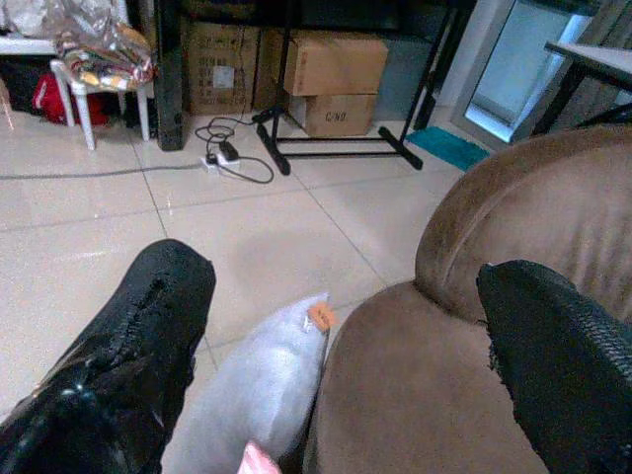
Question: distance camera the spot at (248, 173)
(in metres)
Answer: Roughly 1.532 m.

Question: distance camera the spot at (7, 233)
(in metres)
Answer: Roughly 1.096 m.

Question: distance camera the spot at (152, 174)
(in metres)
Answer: Roughly 1.420 m.

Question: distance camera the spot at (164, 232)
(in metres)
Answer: Roughly 1.210 m.

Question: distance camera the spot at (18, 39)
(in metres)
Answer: Roughly 1.448 m.

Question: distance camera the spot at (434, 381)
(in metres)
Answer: Roughly 0.523 m.

